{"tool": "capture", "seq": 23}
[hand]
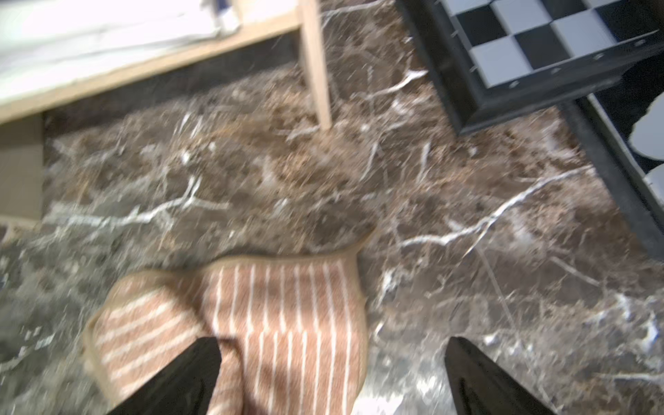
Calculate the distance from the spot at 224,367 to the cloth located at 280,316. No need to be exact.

6 centimetres.

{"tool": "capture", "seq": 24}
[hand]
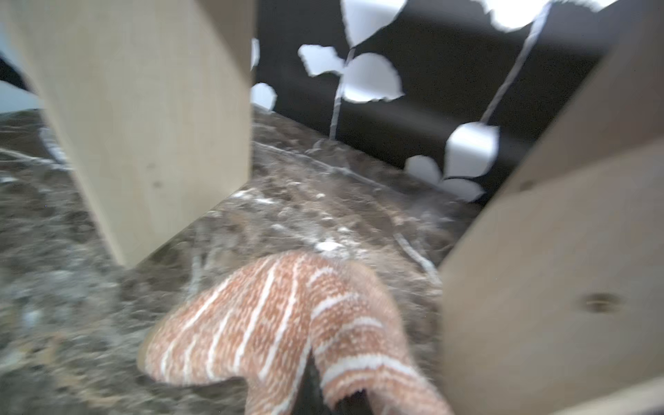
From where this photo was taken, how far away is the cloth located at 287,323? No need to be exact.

10 centimetres.

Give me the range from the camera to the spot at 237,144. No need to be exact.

23 centimetres.

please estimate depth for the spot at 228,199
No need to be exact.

25 centimetres.

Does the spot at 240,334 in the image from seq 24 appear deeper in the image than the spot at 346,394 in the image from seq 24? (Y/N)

Y.

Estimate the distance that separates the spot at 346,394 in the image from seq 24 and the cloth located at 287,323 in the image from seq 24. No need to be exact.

4 centimetres.

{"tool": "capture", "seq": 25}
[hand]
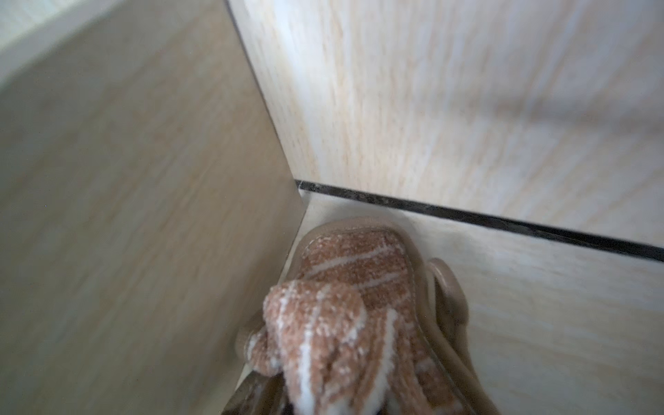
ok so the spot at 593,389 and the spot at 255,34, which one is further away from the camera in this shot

The spot at 593,389.

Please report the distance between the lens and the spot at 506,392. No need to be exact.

10 centimetres.

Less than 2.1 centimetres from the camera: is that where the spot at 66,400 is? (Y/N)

N.

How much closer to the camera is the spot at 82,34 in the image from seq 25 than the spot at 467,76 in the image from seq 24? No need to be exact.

29 centimetres.

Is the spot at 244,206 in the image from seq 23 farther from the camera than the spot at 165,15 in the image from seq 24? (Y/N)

Y.

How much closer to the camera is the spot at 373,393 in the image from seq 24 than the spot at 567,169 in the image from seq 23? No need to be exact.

16 centimetres.

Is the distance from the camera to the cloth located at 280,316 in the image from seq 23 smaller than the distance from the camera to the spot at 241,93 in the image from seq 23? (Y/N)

Y.

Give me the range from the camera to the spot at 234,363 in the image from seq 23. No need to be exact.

20 centimetres.

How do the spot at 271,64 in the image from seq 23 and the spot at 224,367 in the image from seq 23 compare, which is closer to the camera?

The spot at 224,367 in the image from seq 23.

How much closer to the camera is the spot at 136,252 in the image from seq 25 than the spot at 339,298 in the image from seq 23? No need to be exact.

15 centimetres.

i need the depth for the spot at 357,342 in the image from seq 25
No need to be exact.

6 centimetres.

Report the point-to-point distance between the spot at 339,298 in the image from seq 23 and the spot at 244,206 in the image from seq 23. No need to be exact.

13 centimetres.

